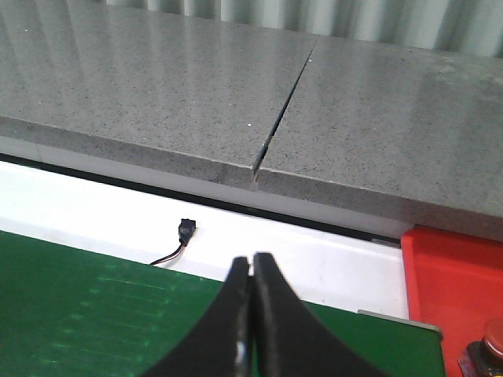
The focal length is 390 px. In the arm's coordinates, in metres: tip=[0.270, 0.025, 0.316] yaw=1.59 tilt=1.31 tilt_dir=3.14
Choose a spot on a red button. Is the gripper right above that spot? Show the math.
Red button: at (494, 337)
Where the gripper would land: below the image
Gap right in the image ≈ 0.239 m
Gap up in the image ≈ 0.133 m
Image right, in the arm's axes = (cos(yaw), sin(yaw)) = (cos(1.59), sin(1.59)) = (-0.019, 1.000)
Image up, in the arm's axes = (-sin(yaw), cos(yaw)) = (-1.000, -0.019)
Move = gap right · image right + gap up · image up = 0.239 · (-0.019, 1.000) + 0.133 · (-1.000, -0.019) = (-0.138, 0.236) m
Target = tip + move = (0.270, 0.025) + (-0.138, 0.236) = (0.132, 0.261) m
Distance to move = √((-0.138)² + 0.236²) = 0.273 m
Lined up (within 0.02 m)? 0.273 ≥ 0.02, so no
